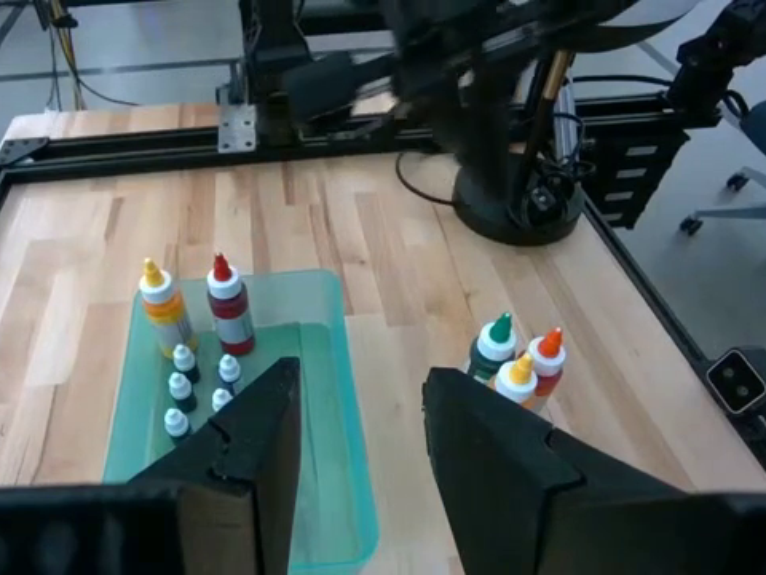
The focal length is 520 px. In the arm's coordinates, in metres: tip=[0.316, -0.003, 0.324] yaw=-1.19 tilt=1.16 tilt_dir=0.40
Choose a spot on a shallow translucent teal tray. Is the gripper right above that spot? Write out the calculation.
Shallow translucent teal tray: pixel (294, 297)
Spot straight below the gripper: below the image
Offset right in the image ≈ -0.049 m
Offset up in the image ≈ 0.299 m
Image right, in the arm's axes = (cos(yaw), sin(yaw)) = (cos(-1.19), sin(-1.19)) = (0.372, -0.928)
Image up, in the arm's axes = (-sin(yaw), cos(yaw)) = (0.928, 0.372)
Move = offset right × image right + offset up × image up = -0.049 × (0.372, -0.928) + 0.299 × (0.928, 0.372) = (0.259, 0.157) m
New position = tip + move = (0.316, -0.003) + (0.259, 0.157) = (0.575, 0.154) m
Length of the move = √(0.259² + 0.157²) = 0.303 m
Lined up (within 0.02 m)? 0.303 ≥ 0.02, so no
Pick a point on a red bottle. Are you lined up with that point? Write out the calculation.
Red bottle: pixel (227, 289)
Spot straight below the gripper: below the image
Offset right in the image ≈ -0.100 m
Offset up in the image ≈ 0.251 m
Image right, in the arm's axes = (cos(yaw), sin(yaw)) = (cos(-1.19), sin(-1.19)) = (0.372, -0.928)
Image up, in the arm's axes = (-sin(yaw), cos(yaw)) = (0.928, 0.372)
Move = offset right × image right + offset up × image up = -0.100 × (0.372, -0.928) + 0.251 × (0.928, 0.372) = (0.196, 0.186) m
New position = tip + move = (0.316, -0.003) + (0.196, 0.186) = (0.512, 0.183) m
Length of the move = √(0.196² + 0.186²) = 0.270 m
Lined up (within 0.02 m)? 0.270 ≥ 0.02, so no
